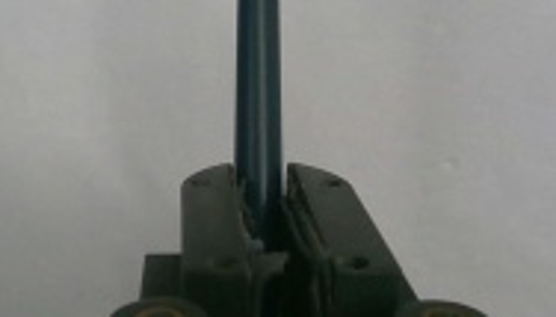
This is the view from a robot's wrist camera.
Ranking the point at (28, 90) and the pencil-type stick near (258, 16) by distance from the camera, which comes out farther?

the point at (28, 90)

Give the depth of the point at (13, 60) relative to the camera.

approx. 17.1cm

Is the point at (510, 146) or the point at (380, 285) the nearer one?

the point at (380, 285)

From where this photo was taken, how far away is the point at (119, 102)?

approx. 17.0cm

